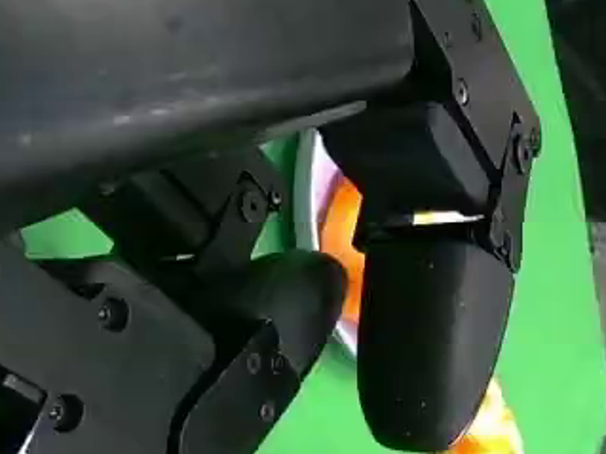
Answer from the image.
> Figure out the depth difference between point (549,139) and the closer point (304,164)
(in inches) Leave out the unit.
12.0
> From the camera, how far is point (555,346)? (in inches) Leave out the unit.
26.8
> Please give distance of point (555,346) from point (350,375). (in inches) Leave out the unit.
13.8
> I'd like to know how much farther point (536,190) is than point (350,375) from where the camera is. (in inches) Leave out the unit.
8.9
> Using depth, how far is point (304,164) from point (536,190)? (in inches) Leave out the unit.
13.5
